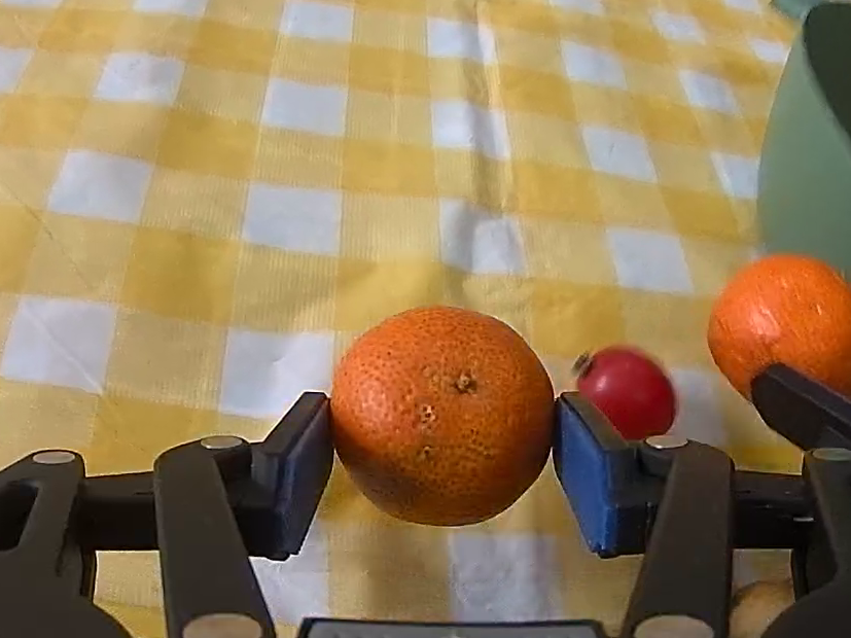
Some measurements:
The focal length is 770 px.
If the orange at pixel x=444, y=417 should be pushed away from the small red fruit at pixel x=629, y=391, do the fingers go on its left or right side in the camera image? Right
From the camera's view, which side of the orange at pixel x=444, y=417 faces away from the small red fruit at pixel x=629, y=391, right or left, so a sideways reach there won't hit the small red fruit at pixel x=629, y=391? Left
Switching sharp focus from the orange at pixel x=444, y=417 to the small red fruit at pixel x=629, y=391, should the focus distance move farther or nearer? Farther
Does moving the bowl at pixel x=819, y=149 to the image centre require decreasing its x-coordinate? Yes
